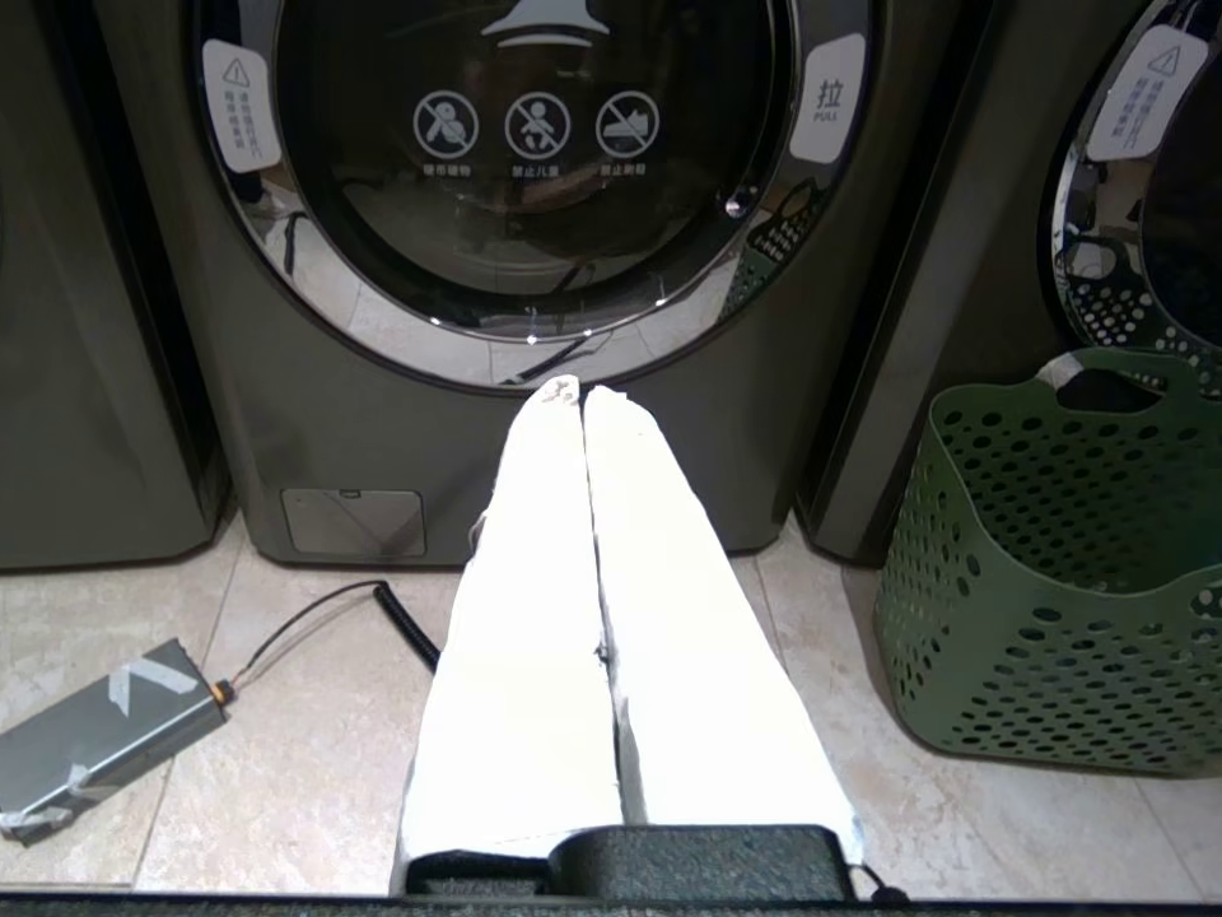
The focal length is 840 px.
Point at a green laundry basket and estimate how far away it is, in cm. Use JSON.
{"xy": [1044, 660], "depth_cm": 70.6}
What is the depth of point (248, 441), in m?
0.890
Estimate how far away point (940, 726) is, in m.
0.829
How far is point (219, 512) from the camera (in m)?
1.066
